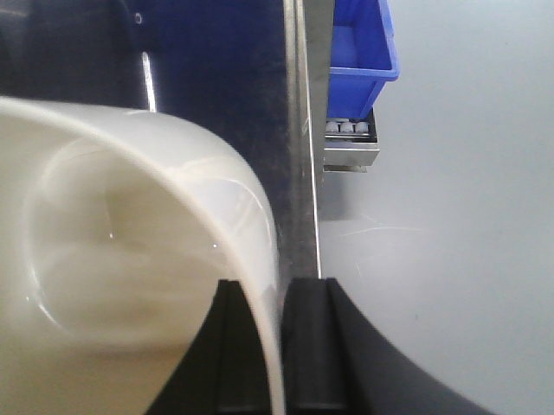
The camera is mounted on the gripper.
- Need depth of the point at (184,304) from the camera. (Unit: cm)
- 17.7 cm
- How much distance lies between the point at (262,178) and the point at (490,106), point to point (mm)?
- 1263 mm
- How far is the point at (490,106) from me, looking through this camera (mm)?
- 1344 mm
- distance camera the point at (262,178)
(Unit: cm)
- 31.1 cm
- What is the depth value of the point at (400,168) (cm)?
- 124.2 cm
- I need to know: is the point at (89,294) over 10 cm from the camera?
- yes
